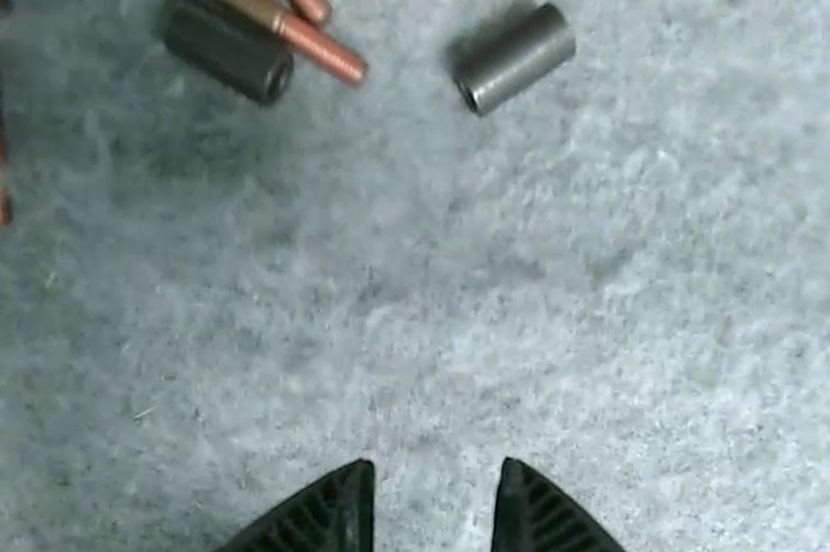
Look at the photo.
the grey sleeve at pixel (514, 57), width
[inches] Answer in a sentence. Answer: To fit around the grey sleeve at pixel (514, 57), the fingers should spread 0.7 in.
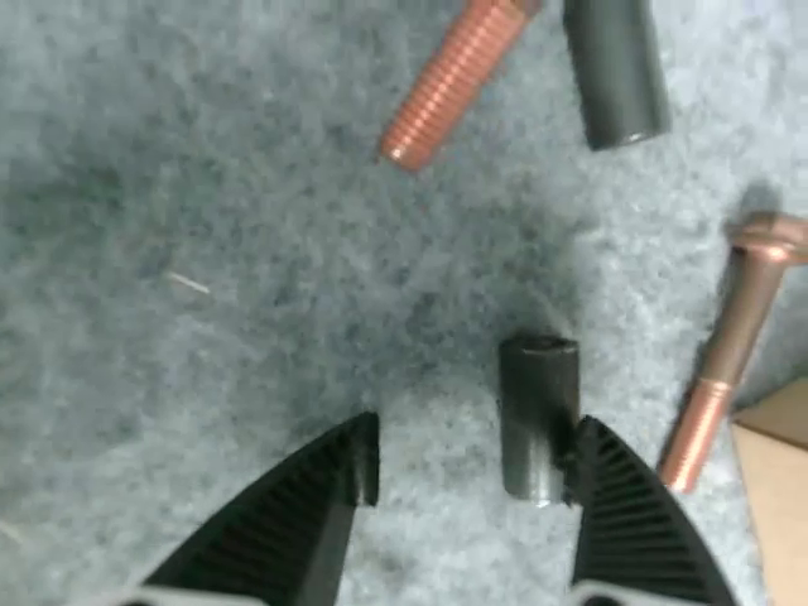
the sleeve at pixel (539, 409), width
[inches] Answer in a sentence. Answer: To fit around the sleeve at pixel (539, 409), the fingers should spread 0.7 in.
